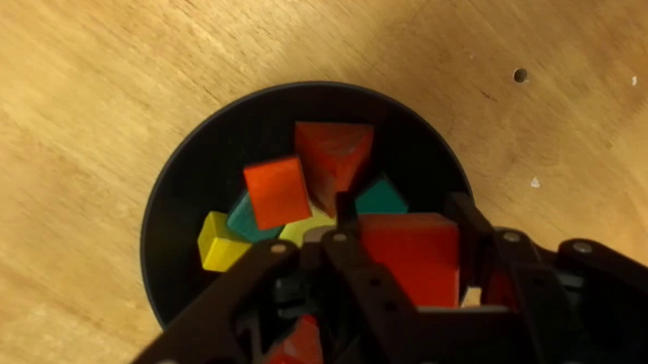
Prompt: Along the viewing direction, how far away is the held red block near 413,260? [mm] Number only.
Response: 150

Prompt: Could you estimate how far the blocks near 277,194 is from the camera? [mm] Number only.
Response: 204

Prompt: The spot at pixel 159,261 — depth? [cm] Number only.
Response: 20.3

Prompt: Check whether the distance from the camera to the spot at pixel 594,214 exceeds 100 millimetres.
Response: yes

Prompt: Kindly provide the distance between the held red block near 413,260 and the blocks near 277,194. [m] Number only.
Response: 0.081

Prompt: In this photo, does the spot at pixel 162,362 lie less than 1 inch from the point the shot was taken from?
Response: no

